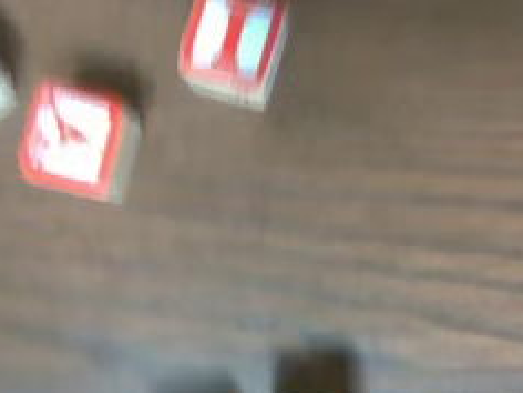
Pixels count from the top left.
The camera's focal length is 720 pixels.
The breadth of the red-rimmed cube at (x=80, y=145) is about 3.6 cm.
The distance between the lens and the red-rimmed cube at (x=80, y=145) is 23.5 cm.
